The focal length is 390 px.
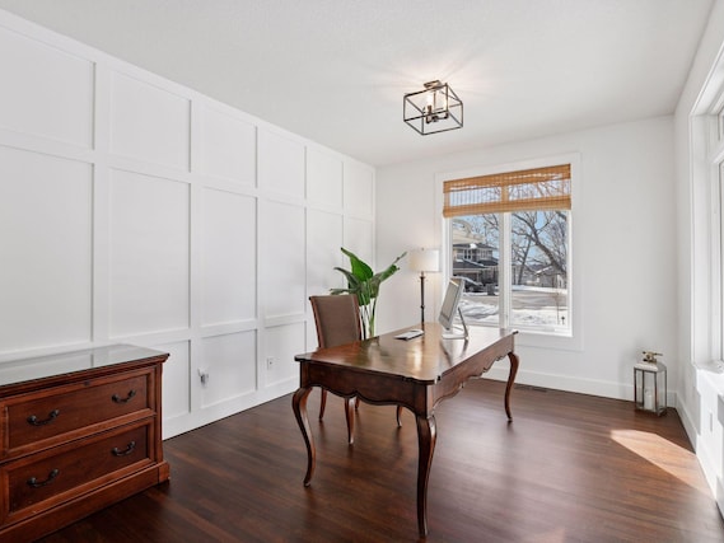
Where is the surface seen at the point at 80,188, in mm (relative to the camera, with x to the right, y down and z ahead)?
(-1735, -511, 2463)

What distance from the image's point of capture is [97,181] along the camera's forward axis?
2524 millimetres

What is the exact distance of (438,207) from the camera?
15.5 ft

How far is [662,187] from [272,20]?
3.52 metres

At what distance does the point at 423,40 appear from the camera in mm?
2345

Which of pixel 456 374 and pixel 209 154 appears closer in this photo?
pixel 456 374

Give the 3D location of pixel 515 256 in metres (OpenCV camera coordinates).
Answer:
(1.71, -0.17, 4.30)

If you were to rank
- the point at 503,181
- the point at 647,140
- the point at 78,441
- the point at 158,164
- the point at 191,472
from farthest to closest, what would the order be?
the point at 503,181
the point at 647,140
the point at 158,164
the point at 191,472
the point at 78,441

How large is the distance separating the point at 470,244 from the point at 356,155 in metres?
1.73

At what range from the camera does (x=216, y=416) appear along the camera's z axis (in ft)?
10.6

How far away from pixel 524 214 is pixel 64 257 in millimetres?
4061

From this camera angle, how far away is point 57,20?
2261 millimetres

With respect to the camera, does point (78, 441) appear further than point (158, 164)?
No

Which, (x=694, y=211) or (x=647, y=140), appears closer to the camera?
(x=694, y=211)

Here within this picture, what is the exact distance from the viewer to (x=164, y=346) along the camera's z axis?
290cm

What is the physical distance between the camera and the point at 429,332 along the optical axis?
3.08 meters

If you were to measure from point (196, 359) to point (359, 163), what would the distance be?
305 centimetres

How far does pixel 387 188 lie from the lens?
16.9 feet

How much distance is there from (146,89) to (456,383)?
2855 mm

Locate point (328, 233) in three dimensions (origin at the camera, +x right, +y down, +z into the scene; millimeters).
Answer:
(-371, -433, 4448)

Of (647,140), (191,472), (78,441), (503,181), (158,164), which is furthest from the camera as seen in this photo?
(503,181)

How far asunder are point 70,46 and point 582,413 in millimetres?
4519

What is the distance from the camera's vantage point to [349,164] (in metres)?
4.79
